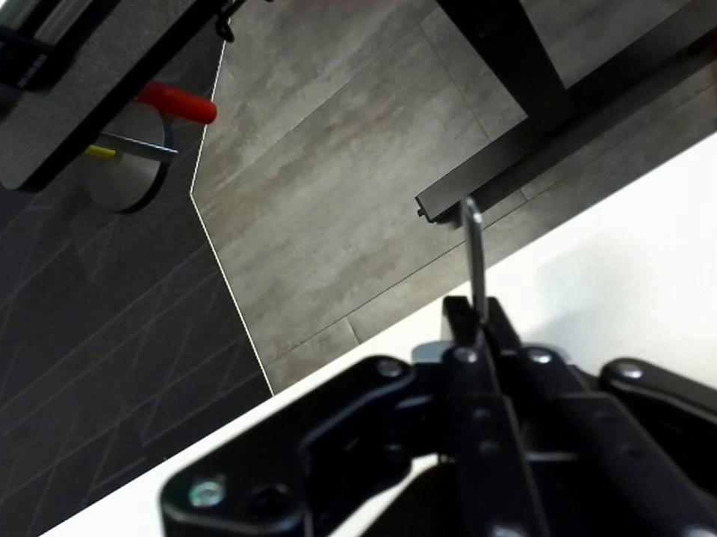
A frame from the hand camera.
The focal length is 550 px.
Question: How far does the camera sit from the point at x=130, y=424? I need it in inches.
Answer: About 64.6 inches

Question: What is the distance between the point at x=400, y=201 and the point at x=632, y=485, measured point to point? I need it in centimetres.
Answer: About 113.7 centimetres

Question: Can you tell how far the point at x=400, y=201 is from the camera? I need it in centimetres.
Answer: About 119.9 centimetres

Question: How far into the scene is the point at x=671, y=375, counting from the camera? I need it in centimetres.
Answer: About 11.7 centimetres

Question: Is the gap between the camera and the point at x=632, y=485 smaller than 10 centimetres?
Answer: Yep

